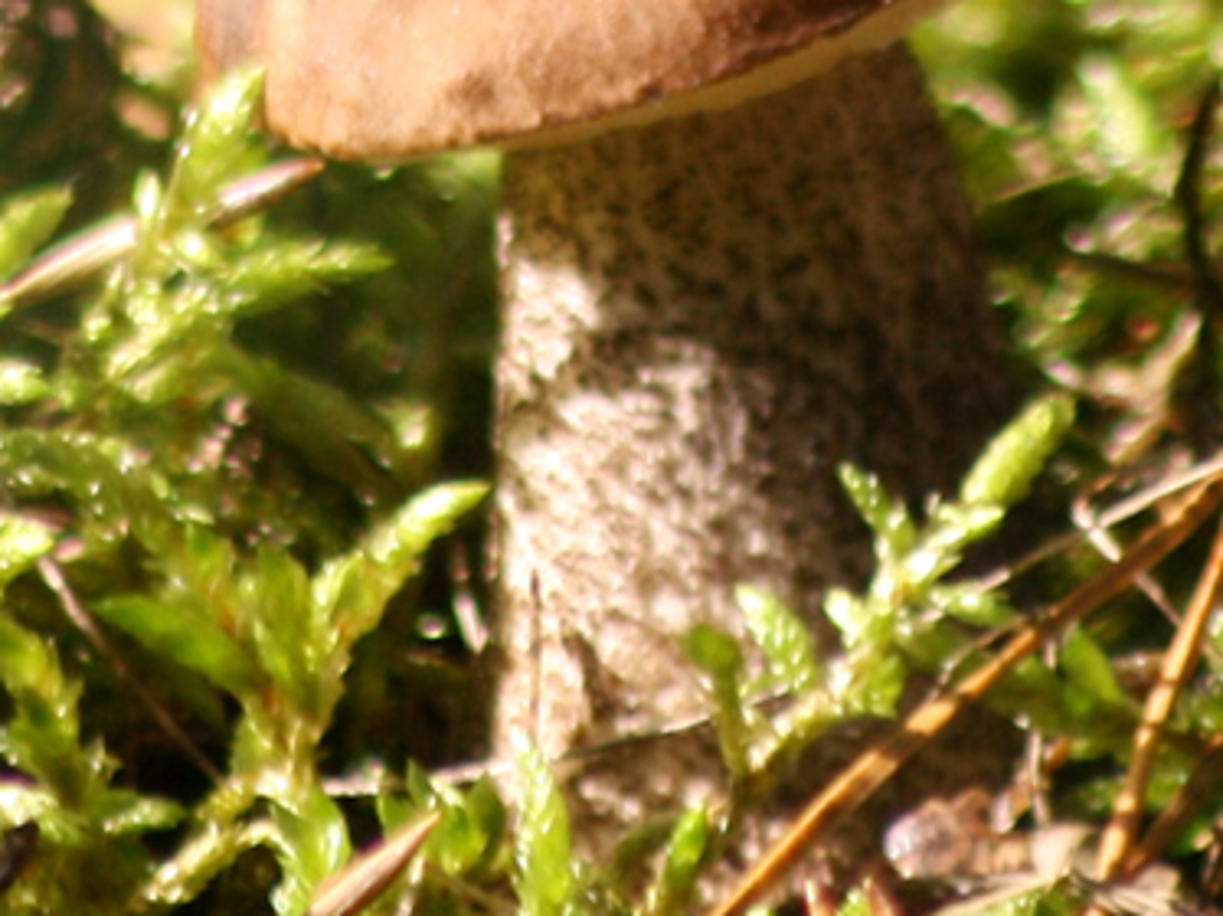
Could you estimate how far the mushroom seen at (691, 50) is from the camera?
12.8cm

How much distance lies between the mushroom stem seen at (717, 387) and the mushroom seen at (691, 50), point to point?
2.6cm

Depth estimate for the mushroom stem seen at (717, 387), please.
14.9cm

How distant is the point at (786, 466) from the point at (995, 812)?
1.8cm

How long would a straight line from the point at (1129, 60) to the point at (469, 106) be?
7.4cm

Tell me if the point at (995, 812) is nearer to the camera than 7cm.
nope

